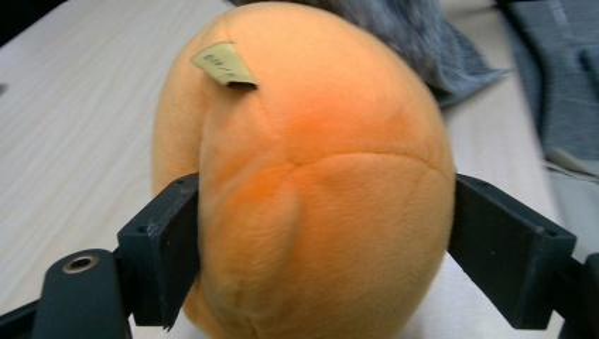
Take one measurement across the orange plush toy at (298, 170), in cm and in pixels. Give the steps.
True size ≈ 8.9 cm
Edges: (154, 170), (452, 170)
Size in pixels = 452 − 154 = 298 px
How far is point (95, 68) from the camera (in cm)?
32.9
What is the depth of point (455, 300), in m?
0.134
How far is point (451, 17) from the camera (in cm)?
26.8
